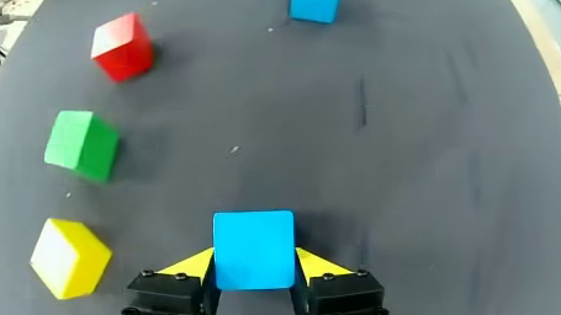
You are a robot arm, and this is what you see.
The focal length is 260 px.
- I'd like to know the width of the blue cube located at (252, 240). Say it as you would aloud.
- Three centimetres
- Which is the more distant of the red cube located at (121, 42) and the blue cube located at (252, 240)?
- The red cube
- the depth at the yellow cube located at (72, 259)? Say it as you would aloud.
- Nine centimetres
